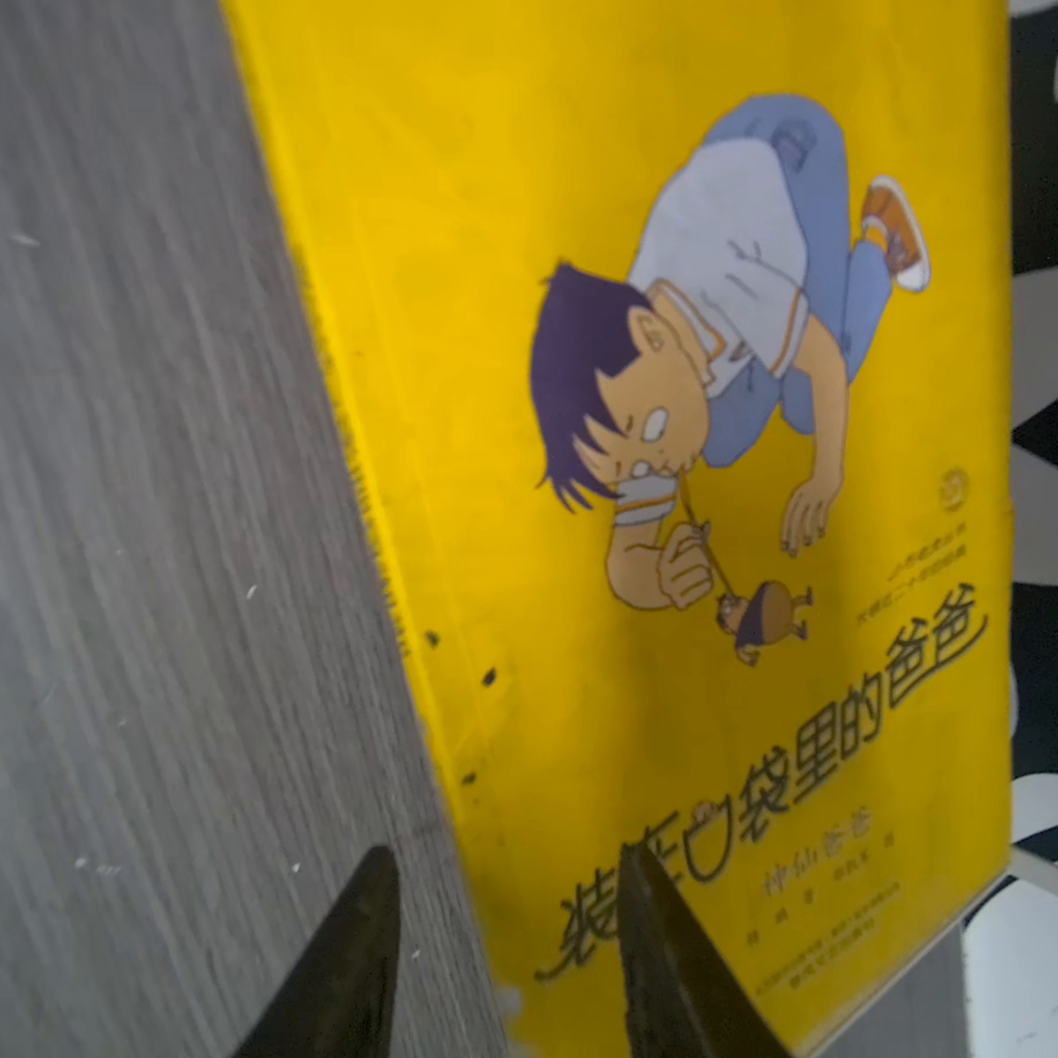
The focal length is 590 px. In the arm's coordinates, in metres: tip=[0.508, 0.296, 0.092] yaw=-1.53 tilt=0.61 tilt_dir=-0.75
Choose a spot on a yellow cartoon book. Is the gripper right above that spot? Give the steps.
Yellow cartoon book: at (620, 459)
Going straight down, the gripper lands at: (492, 857)
Error right in the picture ≈ 0.024 m
Error up in the picture ≈ 0.062 m
Picture right, in the arm's axes = (cos(yaw), sin(yaw)) = (cos(-1.53), sin(-1.53)) = (0.041, -0.999)
Picture up, in the arm's axes = (-sin(yaw), cos(yaw)) = (0.999, 0.041)
Move = error right · picture right + error up · picture up = 0.024 · (0.041, -0.999) + 0.062 · (0.999, 0.041) = (0.063, -0.021) m
New position = tip + move = (0.508, 0.296) + (0.063, -0.021) = (0.571, 0.275) m
Distance to move = √(0.063² + (-0.021)²) = 0.066 m
Lined up (within 0.02 m)? 0.066 ≥ 0.02, so no
